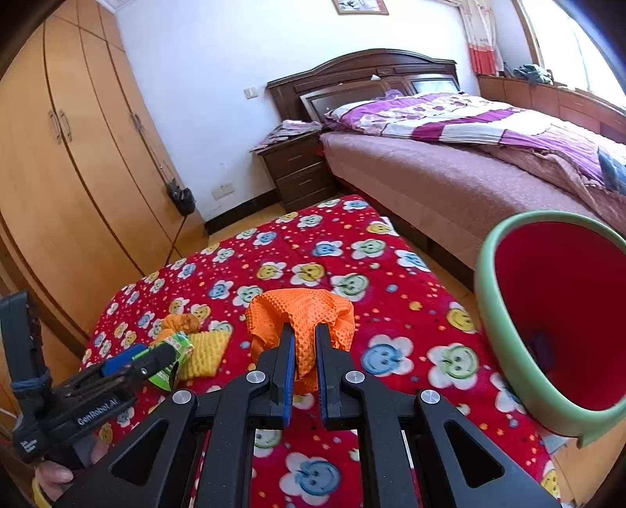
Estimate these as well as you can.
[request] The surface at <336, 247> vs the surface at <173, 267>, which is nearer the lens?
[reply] surface at <336, 247>
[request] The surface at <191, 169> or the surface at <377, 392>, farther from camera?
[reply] surface at <191, 169>
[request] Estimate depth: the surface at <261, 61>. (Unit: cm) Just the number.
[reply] 132.6
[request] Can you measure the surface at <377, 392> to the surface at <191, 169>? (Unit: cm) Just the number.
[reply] 198.5
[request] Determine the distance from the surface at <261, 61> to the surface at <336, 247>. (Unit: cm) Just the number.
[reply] 190.2
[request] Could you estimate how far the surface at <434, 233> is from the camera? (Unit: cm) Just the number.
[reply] 80.4
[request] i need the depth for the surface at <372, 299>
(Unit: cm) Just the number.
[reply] 20.7
